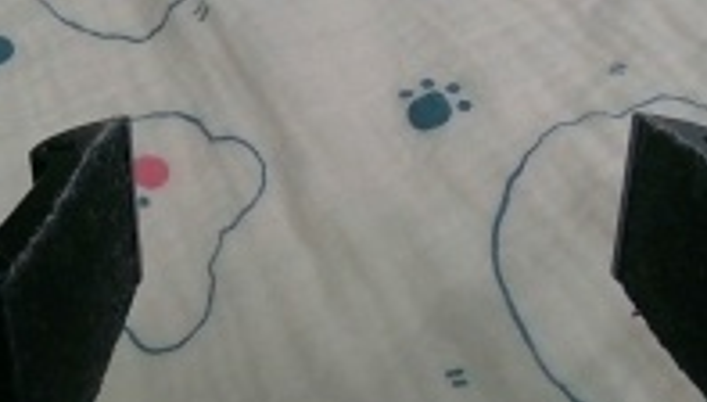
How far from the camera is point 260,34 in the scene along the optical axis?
0.191 meters

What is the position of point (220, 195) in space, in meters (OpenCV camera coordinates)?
(-0.028, -0.001, 0.165)

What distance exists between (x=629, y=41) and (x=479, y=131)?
0.044 m

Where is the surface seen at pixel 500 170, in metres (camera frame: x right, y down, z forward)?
(0.030, -0.007, 0.164)

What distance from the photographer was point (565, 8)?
189mm

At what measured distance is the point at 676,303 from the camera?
9.5cm

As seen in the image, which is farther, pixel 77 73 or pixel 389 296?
pixel 77 73

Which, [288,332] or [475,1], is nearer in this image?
[288,332]

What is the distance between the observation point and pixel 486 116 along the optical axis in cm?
17.3

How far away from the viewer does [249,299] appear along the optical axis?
15.1 cm

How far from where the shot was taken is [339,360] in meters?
0.143

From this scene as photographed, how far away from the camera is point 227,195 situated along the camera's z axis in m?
0.165

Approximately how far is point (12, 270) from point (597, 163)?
0.126 metres

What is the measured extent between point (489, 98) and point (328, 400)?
0.076 m

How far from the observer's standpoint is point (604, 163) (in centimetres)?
16.4

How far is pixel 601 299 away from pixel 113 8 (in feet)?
0.455

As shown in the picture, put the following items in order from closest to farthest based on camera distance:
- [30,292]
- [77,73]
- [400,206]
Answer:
[30,292] < [400,206] < [77,73]

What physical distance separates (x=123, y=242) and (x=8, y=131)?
0.093m

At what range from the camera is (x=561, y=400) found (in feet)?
0.452

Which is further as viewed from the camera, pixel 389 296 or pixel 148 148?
pixel 148 148

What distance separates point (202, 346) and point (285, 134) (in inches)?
2.01

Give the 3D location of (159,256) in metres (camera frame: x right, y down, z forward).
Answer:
(-0.039, 0.011, 0.157)

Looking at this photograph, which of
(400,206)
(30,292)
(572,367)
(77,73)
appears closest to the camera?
(30,292)
